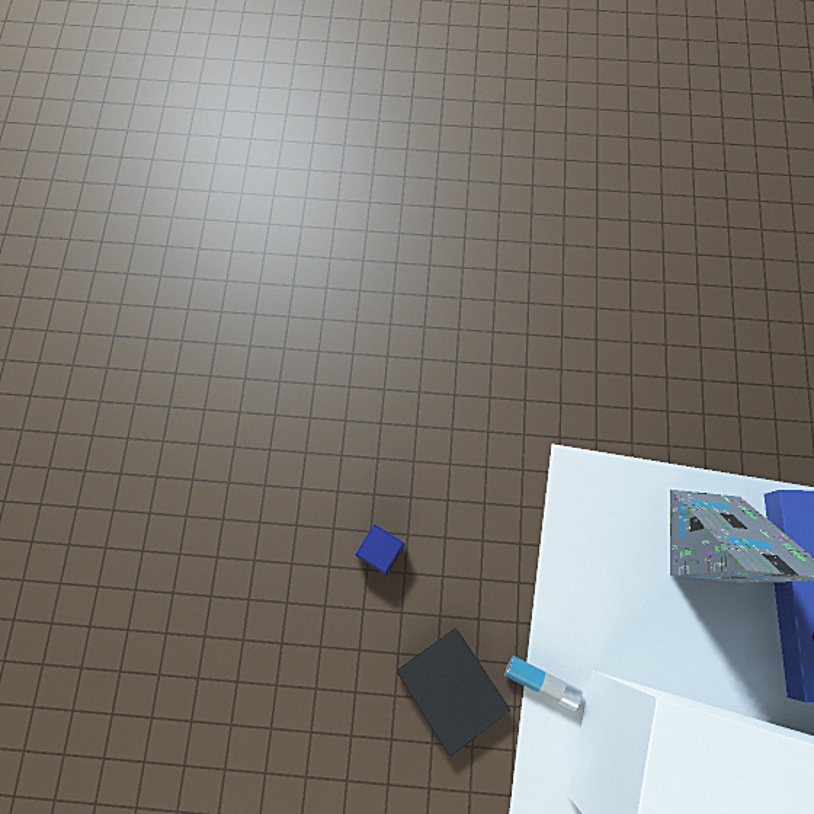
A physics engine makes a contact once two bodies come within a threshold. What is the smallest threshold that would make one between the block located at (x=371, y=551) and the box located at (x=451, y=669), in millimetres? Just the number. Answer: 56
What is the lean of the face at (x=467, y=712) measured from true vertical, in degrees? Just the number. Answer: 90
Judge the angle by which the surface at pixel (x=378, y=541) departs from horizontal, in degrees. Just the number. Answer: 0
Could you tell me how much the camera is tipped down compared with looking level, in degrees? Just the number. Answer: 74
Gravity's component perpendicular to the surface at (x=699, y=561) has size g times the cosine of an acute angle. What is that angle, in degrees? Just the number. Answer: 90
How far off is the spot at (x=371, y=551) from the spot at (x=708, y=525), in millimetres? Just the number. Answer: 219
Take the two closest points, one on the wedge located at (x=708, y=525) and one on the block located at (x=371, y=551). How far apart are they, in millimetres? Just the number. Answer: 189
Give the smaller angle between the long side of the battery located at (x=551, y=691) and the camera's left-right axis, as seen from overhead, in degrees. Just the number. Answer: 26
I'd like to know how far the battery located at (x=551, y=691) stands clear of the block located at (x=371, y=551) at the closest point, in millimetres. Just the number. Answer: 101
